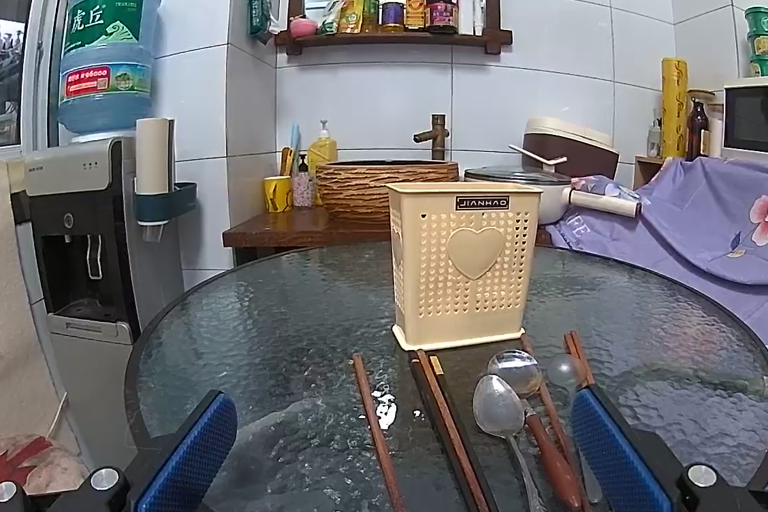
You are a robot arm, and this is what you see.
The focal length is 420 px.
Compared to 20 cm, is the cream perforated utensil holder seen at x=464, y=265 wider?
Nope
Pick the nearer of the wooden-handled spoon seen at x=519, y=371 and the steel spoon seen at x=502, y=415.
steel spoon
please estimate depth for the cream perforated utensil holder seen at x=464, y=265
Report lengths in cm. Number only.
38.8
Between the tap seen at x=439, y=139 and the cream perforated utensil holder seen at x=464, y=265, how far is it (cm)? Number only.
96.8
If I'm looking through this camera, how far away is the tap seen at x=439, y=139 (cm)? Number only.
126.5
